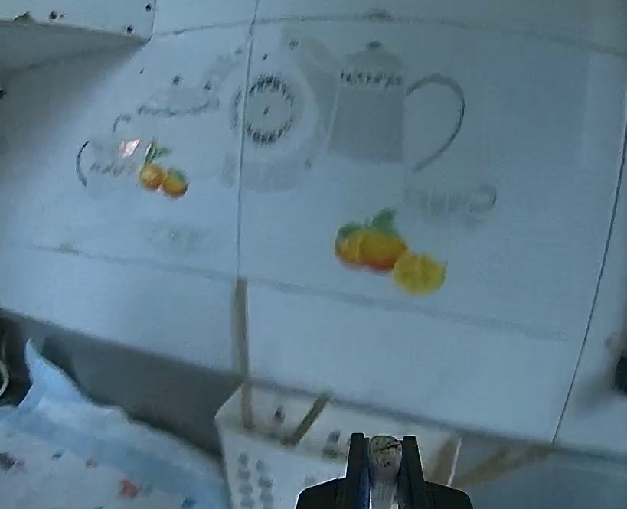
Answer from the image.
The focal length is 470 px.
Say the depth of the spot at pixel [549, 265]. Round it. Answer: 14 inches
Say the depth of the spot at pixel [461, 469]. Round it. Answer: 16 inches
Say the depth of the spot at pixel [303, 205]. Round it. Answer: 17 inches
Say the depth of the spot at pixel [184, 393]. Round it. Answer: 20 inches
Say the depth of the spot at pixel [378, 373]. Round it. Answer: 17 inches
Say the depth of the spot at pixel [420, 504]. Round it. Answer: 3 inches
